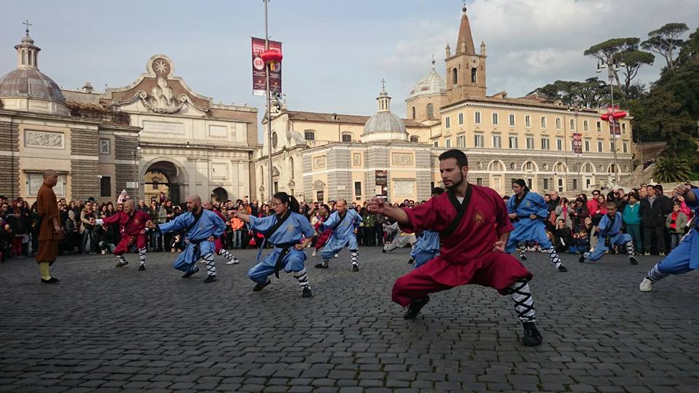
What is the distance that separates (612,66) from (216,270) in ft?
108

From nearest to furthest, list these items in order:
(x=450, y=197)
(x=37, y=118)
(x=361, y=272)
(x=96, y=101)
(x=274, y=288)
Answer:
(x=450, y=197) < (x=274, y=288) < (x=361, y=272) < (x=37, y=118) < (x=96, y=101)

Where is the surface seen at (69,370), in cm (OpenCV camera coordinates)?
(-245, 153, 467)

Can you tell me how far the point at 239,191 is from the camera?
192ft

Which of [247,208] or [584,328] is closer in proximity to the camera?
[584,328]

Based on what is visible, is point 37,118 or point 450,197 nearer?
point 450,197

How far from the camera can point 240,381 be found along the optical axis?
4289 mm

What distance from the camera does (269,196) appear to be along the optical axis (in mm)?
21812

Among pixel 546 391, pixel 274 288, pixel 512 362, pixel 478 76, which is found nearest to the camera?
pixel 546 391

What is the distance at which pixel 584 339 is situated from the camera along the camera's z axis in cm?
546

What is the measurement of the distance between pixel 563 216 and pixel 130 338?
15.2m

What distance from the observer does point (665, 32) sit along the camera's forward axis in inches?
3068

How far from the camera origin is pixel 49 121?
38.0m

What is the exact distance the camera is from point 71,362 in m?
4.93

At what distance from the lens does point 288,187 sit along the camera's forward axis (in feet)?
206

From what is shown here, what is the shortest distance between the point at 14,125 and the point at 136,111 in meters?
17.2

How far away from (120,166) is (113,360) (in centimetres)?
4362

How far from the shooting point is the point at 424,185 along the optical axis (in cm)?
6022

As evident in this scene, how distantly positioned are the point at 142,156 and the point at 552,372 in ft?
172

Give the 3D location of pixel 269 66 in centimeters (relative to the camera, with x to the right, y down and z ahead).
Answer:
(-376, -608, 2494)

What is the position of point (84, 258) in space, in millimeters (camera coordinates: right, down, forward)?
(-8760, 2055, 17594)

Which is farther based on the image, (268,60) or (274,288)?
(268,60)

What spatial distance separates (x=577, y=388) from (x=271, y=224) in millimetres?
5920
